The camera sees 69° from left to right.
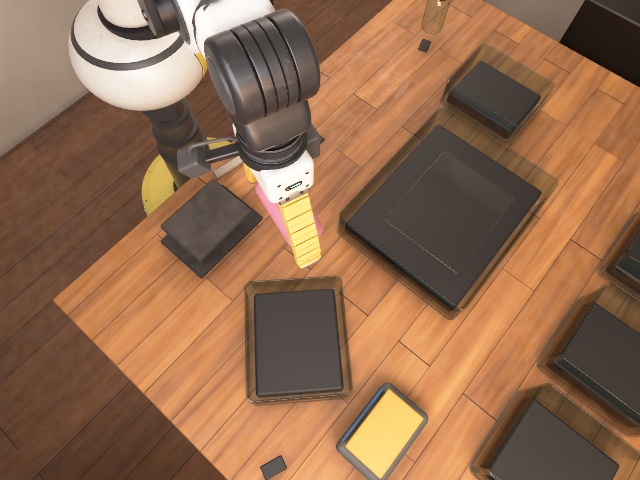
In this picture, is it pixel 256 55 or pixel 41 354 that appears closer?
pixel 256 55

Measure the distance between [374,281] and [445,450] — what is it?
40.2 cm

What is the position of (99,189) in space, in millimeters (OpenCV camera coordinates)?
(-985, -226, 2081)

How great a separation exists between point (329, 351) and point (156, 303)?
0.43 metres

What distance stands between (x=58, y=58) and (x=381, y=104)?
61.63 inches

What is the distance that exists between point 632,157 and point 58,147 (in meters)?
2.27

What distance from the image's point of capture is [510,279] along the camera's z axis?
3.788ft

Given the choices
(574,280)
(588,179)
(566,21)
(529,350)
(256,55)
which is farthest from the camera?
(566,21)

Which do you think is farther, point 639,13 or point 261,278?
point 639,13

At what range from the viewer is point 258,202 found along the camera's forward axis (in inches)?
48.44

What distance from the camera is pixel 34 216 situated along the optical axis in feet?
6.63

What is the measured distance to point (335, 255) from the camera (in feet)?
3.85

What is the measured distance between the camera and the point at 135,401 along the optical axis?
5.654 ft

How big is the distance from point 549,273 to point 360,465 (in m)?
0.66

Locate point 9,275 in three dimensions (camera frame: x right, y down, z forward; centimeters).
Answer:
(-127.4, 14.6, 191.2)

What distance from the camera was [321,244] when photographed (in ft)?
3.89

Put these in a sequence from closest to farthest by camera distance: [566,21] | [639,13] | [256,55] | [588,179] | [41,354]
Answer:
1. [256,55]
2. [588,179]
3. [639,13]
4. [41,354]
5. [566,21]

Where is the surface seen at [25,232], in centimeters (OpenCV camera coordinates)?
(-125.8, -3.2, 199.1)

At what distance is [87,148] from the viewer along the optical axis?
7.110 feet

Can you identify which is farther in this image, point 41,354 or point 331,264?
point 41,354

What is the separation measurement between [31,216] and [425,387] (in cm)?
183.2

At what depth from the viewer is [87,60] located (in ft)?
3.50

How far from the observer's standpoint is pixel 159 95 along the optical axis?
1116 mm
